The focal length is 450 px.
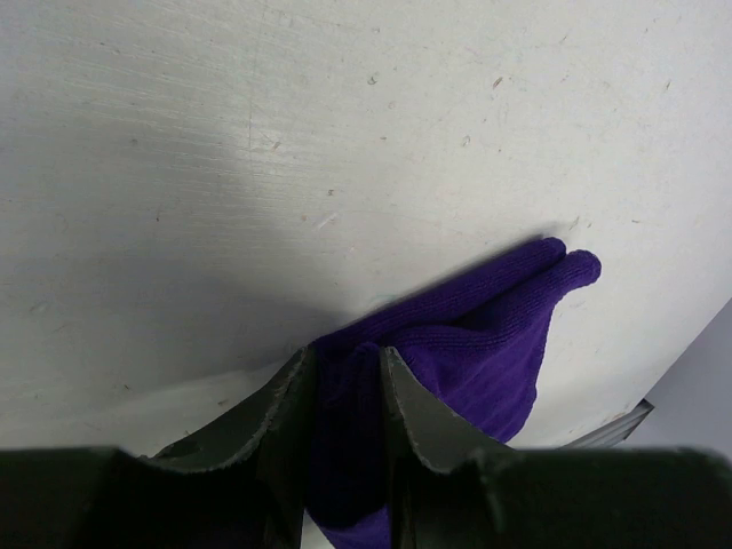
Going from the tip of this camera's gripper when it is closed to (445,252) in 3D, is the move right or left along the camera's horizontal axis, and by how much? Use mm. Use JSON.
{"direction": "right", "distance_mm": 35}

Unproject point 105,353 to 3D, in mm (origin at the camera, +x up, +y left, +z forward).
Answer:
(-20, 69, 114)

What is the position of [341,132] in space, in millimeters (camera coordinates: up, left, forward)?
(37, 8, 114)

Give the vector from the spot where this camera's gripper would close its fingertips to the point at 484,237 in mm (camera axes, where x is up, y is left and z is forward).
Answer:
(40, -52, 27)

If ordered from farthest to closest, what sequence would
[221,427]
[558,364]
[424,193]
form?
[558,364], [424,193], [221,427]

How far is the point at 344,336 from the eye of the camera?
0.520 ft

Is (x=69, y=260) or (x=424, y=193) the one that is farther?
(x=424, y=193)

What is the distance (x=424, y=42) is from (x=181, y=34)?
0.058m

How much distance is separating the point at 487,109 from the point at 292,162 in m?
0.065

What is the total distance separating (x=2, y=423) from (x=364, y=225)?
0.108 m

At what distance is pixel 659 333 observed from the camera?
43.0cm

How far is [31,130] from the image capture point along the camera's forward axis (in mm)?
80

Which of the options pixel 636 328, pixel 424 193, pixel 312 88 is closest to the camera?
pixel 312 88

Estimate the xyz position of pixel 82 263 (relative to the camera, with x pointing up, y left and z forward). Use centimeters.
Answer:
(0.3, 6.5, 9.8)

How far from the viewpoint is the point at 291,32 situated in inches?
3.68

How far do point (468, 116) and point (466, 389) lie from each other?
0.126 meters

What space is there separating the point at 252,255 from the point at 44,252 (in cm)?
4.6

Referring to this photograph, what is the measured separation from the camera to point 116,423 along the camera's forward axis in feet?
0.426

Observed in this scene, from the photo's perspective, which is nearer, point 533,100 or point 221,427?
point 221,427

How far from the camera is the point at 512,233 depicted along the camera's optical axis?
0.185 m

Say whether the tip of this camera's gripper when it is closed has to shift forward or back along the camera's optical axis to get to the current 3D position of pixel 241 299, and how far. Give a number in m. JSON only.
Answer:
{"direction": "back", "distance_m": 0.020}

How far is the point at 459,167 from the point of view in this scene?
5.68 inches

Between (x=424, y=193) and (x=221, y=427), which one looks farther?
(x=424, y=193)

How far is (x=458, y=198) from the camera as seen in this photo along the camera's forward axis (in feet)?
0.501

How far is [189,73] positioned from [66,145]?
2.7 centimetres

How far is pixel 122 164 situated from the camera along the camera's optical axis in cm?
9.1

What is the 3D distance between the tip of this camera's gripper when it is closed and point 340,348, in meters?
0.010
